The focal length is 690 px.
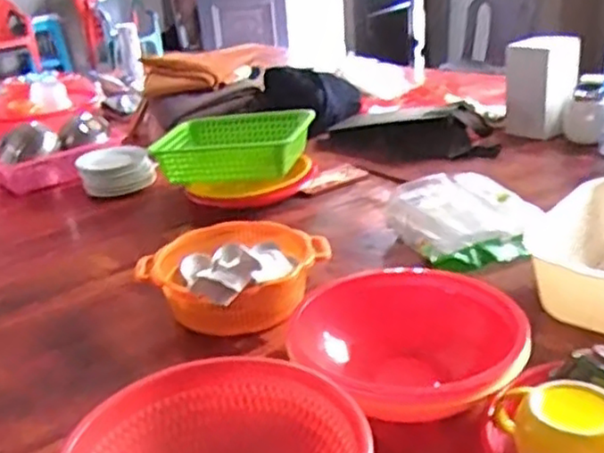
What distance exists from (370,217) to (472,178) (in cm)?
19.6

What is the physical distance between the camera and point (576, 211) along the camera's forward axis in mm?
1025

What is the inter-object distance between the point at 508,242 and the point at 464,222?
6.8 cm

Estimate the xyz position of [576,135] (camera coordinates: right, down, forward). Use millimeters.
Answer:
(580, -192, 1491)

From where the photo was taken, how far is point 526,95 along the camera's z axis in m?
1.494

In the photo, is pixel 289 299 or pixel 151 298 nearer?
pixel 289 299

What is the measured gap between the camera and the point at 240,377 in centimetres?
69.7

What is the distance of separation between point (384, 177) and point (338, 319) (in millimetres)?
645

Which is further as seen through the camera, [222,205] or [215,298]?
[222,205]

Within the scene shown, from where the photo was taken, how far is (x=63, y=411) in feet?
2.607

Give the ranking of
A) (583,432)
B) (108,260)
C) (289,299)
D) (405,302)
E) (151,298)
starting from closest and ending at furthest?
(583,432) → (405,302) → (289,299) → (151,298) → (108,260)

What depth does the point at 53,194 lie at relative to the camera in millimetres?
1610

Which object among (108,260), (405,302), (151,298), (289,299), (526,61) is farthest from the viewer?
(526,61)

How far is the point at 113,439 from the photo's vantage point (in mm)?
648

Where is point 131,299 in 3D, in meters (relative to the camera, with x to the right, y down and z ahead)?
(-0.262, 0.112, 1.054)

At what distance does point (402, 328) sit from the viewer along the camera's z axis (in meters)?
0.817

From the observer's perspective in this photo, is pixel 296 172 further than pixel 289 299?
Yes

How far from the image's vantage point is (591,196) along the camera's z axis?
1.021 meters

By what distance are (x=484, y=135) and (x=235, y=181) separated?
54.8cm

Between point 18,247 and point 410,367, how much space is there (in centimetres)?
81.6

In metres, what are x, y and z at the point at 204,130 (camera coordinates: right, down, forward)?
(-0.212, -0.209, 1.504)

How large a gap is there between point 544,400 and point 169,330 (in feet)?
1.743

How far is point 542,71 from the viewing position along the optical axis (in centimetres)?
145.7
